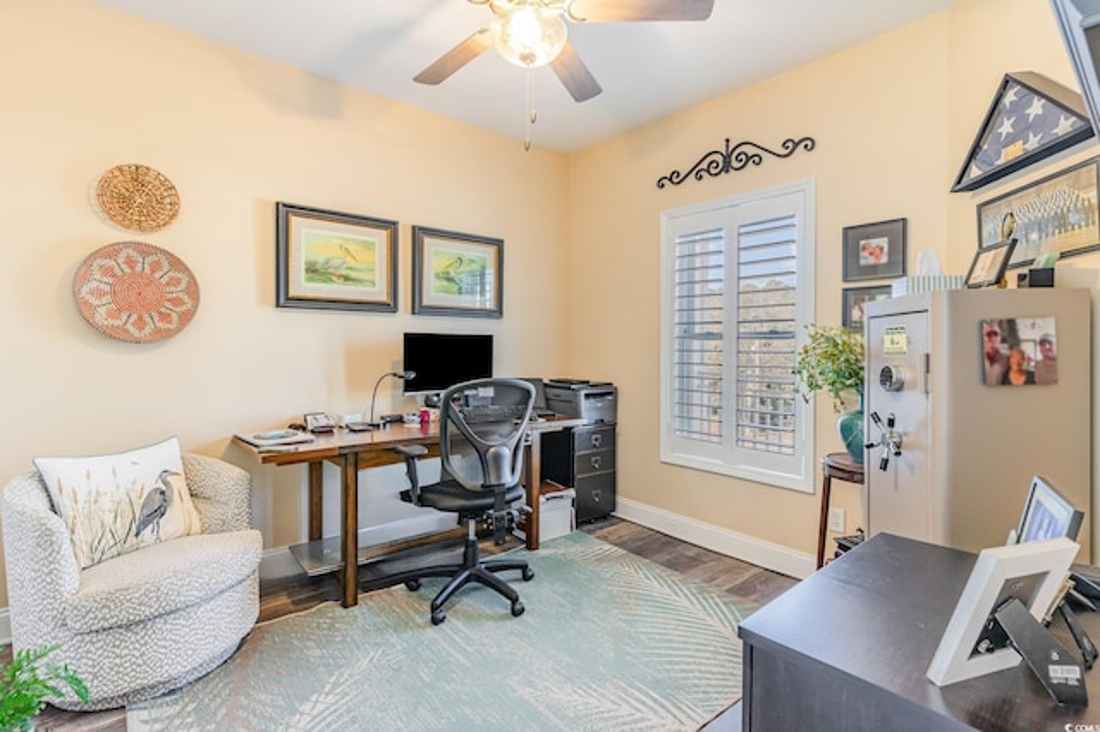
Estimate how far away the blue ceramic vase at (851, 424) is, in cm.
236.1
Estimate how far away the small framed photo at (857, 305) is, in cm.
273.8
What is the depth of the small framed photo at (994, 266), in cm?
178.2
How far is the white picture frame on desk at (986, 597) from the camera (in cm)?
80.5
